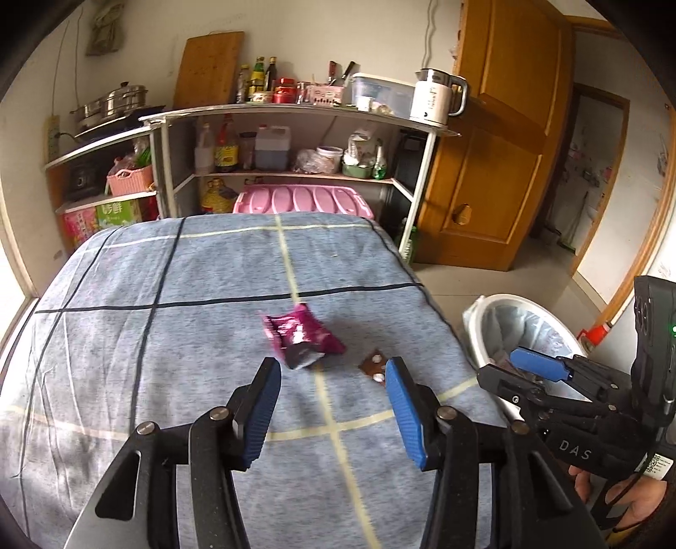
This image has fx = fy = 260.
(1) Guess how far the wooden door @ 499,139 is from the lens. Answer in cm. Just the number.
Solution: 90.3
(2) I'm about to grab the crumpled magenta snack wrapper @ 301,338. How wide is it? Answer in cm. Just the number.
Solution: 4.8
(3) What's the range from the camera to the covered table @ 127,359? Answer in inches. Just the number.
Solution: 7.4
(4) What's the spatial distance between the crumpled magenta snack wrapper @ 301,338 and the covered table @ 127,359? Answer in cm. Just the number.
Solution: 17.9
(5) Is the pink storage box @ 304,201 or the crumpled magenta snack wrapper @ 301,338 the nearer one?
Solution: crumpled magenta snack wrapper
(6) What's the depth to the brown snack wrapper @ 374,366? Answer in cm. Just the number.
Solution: 22.7
